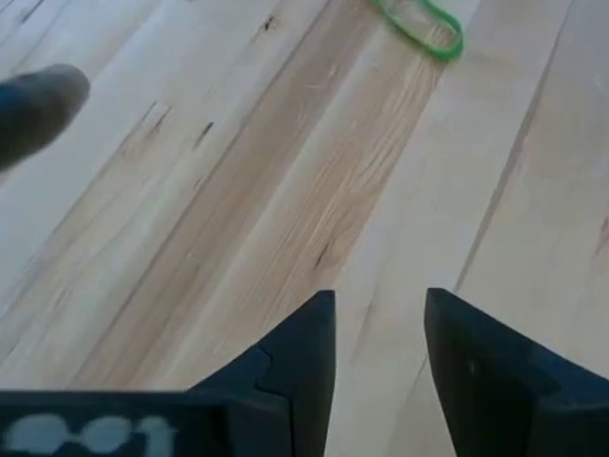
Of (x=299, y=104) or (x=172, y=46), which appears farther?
(x=172, y=46)

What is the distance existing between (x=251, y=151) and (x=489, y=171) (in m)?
0.109

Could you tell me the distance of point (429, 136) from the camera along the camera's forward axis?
0.656 feet

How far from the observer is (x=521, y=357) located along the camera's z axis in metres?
0.068

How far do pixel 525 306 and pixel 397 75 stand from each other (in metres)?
0.125

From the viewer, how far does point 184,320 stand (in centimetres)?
18.5

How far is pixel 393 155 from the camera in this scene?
0.654ft

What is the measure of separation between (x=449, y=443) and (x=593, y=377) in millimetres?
100

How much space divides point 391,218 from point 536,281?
6.2cm

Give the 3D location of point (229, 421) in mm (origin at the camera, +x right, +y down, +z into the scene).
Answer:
(-6, 15, 35)

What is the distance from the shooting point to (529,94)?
0.199 m

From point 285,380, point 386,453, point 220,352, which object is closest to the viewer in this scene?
point 285,380

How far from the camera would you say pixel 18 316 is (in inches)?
7.92

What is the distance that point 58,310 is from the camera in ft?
0.651

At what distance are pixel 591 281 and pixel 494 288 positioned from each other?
0.036 meters

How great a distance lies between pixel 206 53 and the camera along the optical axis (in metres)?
0.250

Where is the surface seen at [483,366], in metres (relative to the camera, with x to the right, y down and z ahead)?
(0.029, 0.023, 0.071)

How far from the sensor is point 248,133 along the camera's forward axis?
22.0cm

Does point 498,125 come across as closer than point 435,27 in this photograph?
Yes

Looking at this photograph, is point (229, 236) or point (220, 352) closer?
point (220, 352)

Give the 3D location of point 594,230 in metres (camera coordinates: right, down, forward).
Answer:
(0.115, 0.001, 0.167)

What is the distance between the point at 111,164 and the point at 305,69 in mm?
107

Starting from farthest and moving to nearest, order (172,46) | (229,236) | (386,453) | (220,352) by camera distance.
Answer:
(172,46) → (229,236) → (220,352) → (386,453)
